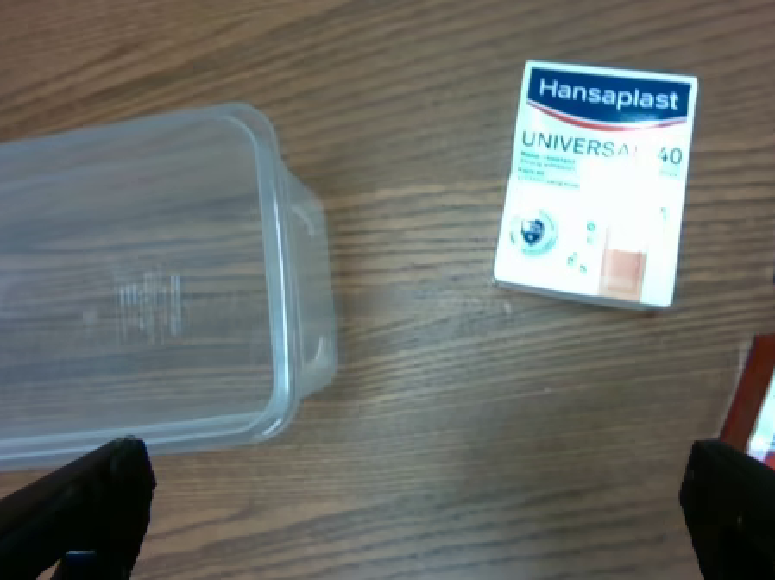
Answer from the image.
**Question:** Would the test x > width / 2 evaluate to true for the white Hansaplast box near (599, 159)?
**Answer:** Yes.

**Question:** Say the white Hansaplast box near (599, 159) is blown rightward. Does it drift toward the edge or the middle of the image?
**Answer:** The edge.

